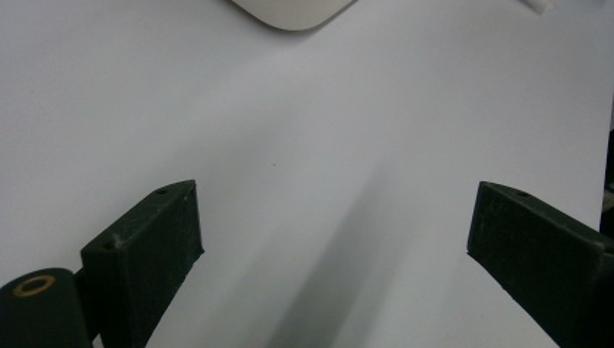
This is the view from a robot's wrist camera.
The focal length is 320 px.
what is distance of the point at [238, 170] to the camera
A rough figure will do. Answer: 154 mm.
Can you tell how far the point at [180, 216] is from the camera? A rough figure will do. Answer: 83 mm.
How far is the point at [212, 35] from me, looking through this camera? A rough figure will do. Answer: 185 mm.
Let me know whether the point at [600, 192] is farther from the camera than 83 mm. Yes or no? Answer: Yes.
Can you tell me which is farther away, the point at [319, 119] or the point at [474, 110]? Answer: The point at [474, 110].
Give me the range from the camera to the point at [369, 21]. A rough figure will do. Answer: 222 mm.
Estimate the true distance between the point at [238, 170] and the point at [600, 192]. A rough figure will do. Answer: 231 mm.
